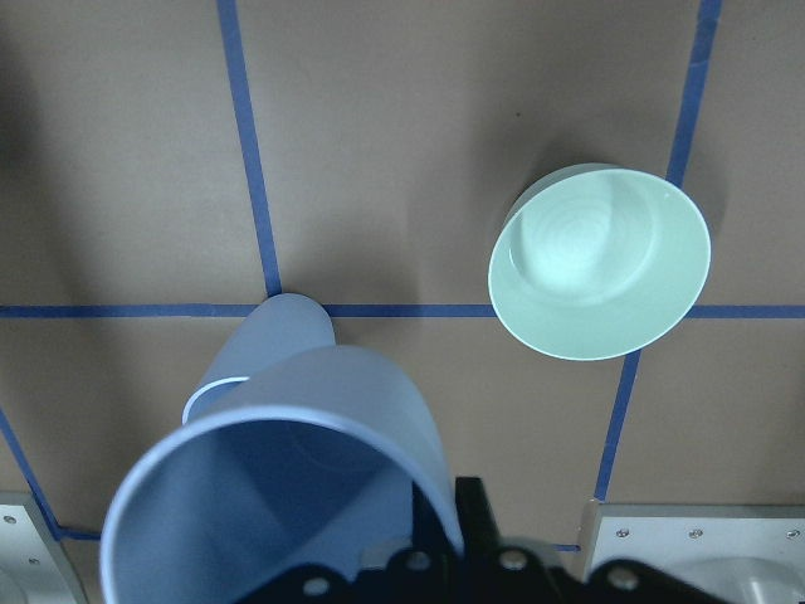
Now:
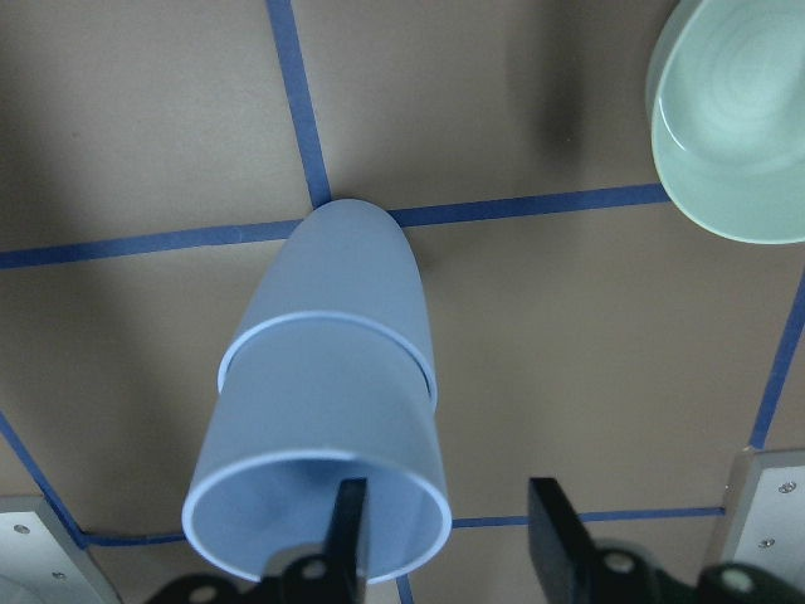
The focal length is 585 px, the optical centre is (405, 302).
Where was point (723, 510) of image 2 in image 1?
[579, 547]
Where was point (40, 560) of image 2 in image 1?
[21, 547]
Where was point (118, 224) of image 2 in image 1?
[123, 295]
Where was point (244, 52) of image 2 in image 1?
[227, 194]
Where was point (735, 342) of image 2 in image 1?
[576, 419]
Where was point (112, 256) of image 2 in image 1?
[116, 316]
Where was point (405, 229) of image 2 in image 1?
[333, 318]
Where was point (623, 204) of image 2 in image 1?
[489, 316]
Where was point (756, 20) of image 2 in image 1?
[573, 209]
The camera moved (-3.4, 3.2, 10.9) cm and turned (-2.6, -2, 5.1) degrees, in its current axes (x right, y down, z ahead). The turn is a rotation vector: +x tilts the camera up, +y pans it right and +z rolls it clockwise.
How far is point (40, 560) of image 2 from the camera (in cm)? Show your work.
Match in image 1: (21, 547)
Lens distortion: small
With the camera's turn undone = (21, 547) rotated by (2.6, 2, -5.1) degrees = (77, 542)
Parallax in x = 77 - 40 = 37 px
Pixels from centre = 77 - 405 = -328 px
Depth = (focal length · move right - pixels from centre · move ahead) / parallax = (585 · (-3.4) - (-328) · 10.9) / 37 = (-1989 - (-3575.2)) / 37 = 1586.2 / 37 = 42.9 cm
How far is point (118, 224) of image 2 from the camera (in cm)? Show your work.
Match in image 1: (123, 295)
Lens distortion: small
With the camera's turn undone = (123, 295) rotated by (2.6, 2, -5.1) degrees = (147, 293)
Parallax in y = 293 - 224 = 69 px
Pixels from centre = 293 - 302 = -9 px
Depth = (focal length · move down - pixels from centre · move ahead) / parallax = (585 · 3.2 - (-9) · 10.9) / 69 = (1872 - (-98.1)) / 69 = 1970.1 / 69 = 28.6 cm
